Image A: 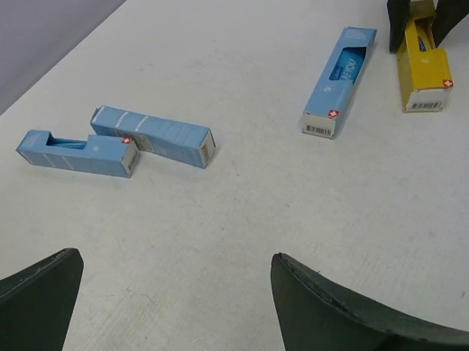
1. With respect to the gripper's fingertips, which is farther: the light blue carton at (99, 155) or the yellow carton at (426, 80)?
The yellow carton.
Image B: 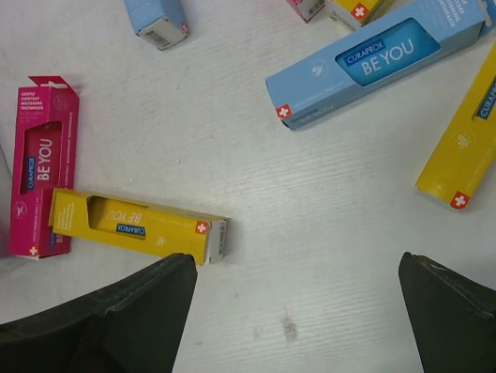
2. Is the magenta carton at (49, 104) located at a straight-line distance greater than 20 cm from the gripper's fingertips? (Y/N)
Y.
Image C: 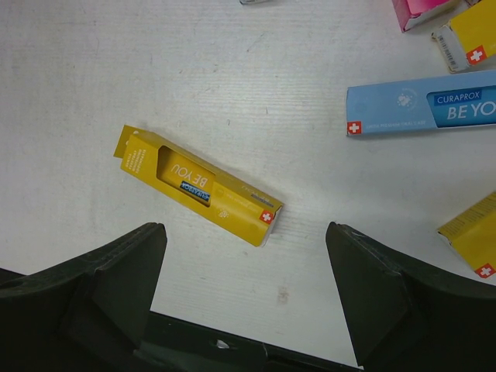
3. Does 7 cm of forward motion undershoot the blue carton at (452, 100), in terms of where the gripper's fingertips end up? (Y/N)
Y.
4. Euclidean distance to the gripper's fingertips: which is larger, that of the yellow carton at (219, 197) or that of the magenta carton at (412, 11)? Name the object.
The magenta carton.
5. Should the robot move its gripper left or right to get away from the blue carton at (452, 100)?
Left.
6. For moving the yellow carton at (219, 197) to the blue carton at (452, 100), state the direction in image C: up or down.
Up.
